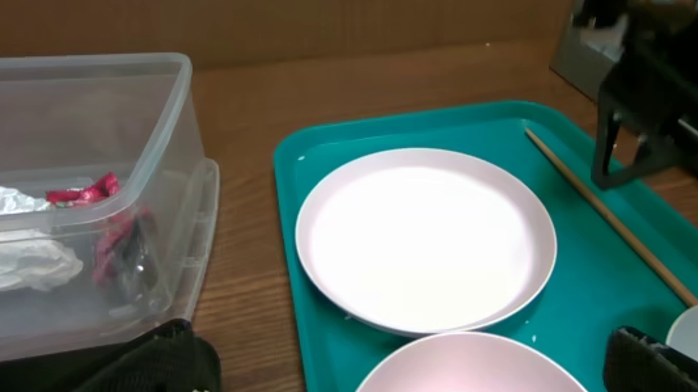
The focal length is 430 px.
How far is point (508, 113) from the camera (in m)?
0.47
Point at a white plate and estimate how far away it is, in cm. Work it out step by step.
Location: (426, 239)
Edge pixels: (299, 254), (551, 226)
Size in the image = √((551 − 299)² + (254 − 226)²) = 254 px
Physical size ≈ 18.1 cm
Depth = focal length × physical size ÷ size in the image = 430 × 18.1 ÷ 254 = 30.6 cm
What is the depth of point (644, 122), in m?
0.25
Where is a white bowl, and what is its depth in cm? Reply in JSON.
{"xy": [464, 379], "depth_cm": 21.4}
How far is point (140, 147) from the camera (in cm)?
35.9
